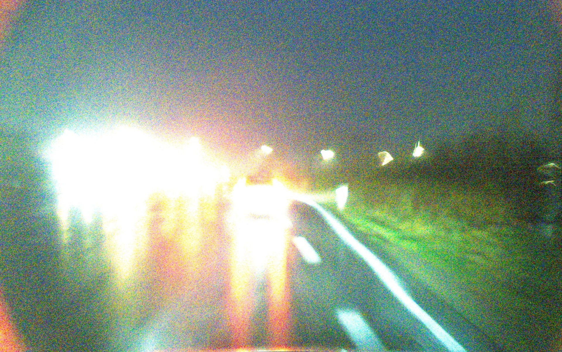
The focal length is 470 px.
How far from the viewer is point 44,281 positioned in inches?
265

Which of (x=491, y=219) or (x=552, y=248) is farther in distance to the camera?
(x=491, y=219)

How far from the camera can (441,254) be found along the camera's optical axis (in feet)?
29.7

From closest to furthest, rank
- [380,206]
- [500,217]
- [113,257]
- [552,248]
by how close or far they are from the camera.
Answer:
[113,257]
[552,248]
[500,217]
[380,206]

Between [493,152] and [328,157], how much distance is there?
95.2 feet

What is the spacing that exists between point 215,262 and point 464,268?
4.18 metres

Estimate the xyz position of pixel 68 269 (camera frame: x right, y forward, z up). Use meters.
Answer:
(-3.43, 7.45, -1.45)

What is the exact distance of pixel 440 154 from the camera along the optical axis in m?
21.5

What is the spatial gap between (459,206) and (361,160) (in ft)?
57.8

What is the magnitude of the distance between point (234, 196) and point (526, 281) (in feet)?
32.3

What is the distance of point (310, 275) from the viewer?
22.8 ft

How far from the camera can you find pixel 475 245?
1074cm

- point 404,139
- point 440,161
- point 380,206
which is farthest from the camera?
point 404,139

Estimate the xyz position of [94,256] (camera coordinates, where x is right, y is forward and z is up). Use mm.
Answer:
(-3554, 8814, -1472)

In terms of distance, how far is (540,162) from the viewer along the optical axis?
562 inches

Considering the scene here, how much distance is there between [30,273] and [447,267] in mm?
6721

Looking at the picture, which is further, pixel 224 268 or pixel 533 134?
pixel 533 134

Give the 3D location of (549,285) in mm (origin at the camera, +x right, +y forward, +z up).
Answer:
(4183, 7484, -1687)

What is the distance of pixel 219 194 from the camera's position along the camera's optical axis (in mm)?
15467

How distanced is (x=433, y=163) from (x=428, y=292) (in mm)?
16556

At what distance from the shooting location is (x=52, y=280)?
673cm

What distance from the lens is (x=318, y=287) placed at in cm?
639

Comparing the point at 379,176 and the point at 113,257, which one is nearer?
the point at 113,257
